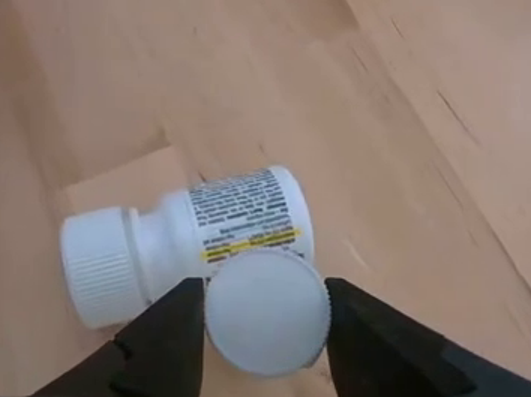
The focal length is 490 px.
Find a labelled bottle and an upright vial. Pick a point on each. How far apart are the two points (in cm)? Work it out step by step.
Labelled bottle: pixel (195, 232), depth: about 13.4 cm
Upright vial: pixel (263, 321), depth: about 9.6 cm
Gap across the image: about 2.2 cm
Depth gap = 13.4 - 9.6 = 3.8 cm
Distance = sqrt(gap across the image^2 + depth gap^2) = sqrt(2.2^2 + 3.8^2) = 4.4 cm
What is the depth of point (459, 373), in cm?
6.4
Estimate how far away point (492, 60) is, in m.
0.198
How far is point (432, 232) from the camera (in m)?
0.172
